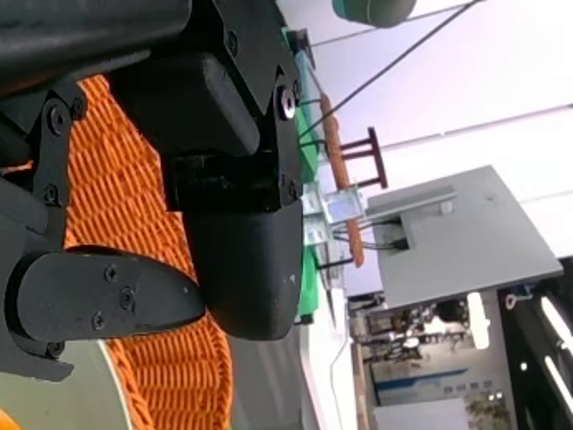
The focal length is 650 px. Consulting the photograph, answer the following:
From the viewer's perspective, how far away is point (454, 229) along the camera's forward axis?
5.096ft

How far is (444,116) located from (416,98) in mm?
116

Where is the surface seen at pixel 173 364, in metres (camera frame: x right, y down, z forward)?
(-0.090, 0.118, 0.508)

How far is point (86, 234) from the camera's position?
18.26 inches

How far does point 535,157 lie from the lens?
89.93 inches

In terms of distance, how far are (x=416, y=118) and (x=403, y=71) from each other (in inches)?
6.66

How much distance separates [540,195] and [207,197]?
7.939 feet

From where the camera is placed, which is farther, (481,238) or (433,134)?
(433,134)

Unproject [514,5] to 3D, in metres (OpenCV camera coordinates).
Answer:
(0.652, -0.606, 1.967)

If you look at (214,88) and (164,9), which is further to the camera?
(214,88)

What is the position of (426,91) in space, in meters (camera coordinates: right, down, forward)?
(0.434, -0.389, 2.121)

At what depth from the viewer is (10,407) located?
29.7 centimetres

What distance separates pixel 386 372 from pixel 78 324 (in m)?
5.43

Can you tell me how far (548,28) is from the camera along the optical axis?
201.1cm

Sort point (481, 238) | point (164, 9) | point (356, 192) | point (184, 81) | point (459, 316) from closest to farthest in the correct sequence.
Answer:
point (164, 9), point (184, 81), point (356, 192), point (481, 238), point (459, 316)

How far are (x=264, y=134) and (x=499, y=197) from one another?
1565mm

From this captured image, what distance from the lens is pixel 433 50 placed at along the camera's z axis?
6.709ft

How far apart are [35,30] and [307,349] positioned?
1.16 m

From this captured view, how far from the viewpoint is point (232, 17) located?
113 millimetres

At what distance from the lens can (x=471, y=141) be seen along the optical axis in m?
2.23

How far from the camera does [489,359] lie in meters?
5.29

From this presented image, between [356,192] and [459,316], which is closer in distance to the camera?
[356,192]

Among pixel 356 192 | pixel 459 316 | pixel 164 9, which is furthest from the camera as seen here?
pixel 459 316
